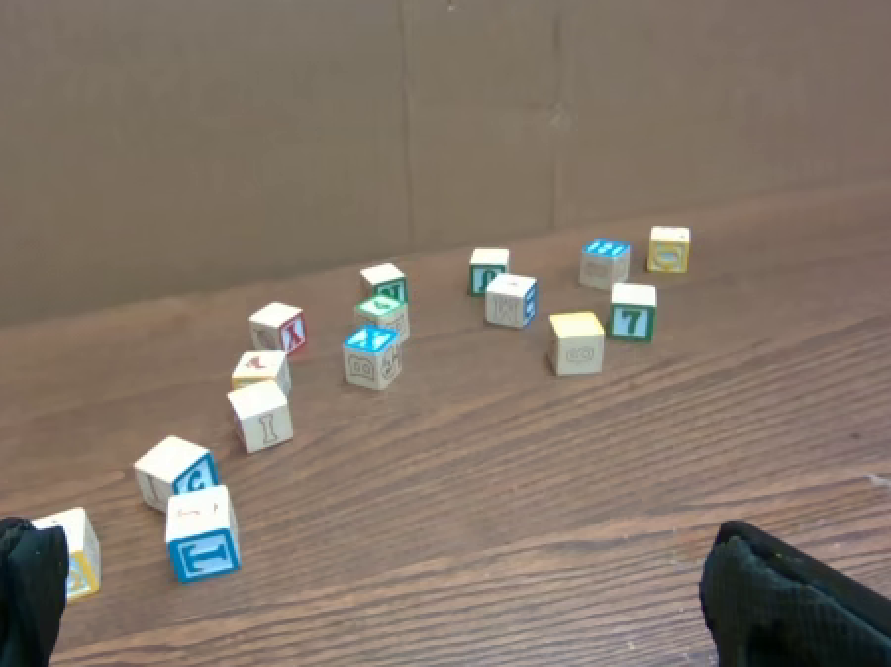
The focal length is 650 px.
- What's the spacing between the jaw tips and the lettered cube seen at x=204, y=555? Reply in plain English.
- From the fingertips, the distance to the lettered cube seen at x=204, y=555 comes to 23.4 centimetres.
- how far left or right do the fingers have to go to be in line with the white cube seen at x=262, y=408
Reply in plain English.
- Compared with the fingertips, the white cube seen at x=262, y=408 sits off to the side by 5.7 centimetres left.
- the depth at the white cube seen at x=262, y=408? Reply in plain English.
- The white cube seen at x=262, y=408 sits 38.4 centimetres from the camera.
